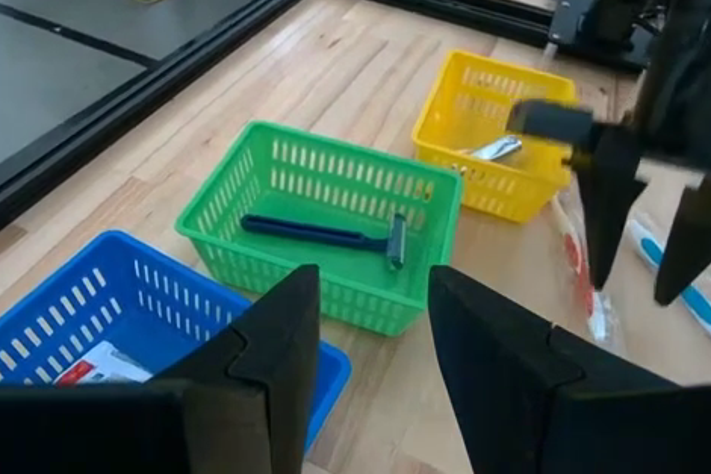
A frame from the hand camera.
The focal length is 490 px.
> Checking alignment with the blue bin seen at <73, 346>: does the arm go left or right?
left
> In this image, is the blue razor seen at <315, 233> less than 0.37 metres from the tips of the fingers? (yes/no)
yes
> What's the along-axis gap between the gripper tips and the blue bin seen at <73, 346> in m? Leave out the unit.
0.123
> Vertical offset of the blue bin seen at <73, 346> w.r.t. gripper axis, end-effector frame. Give it in m. Leave out the unit. Count down as positive.
+0.104
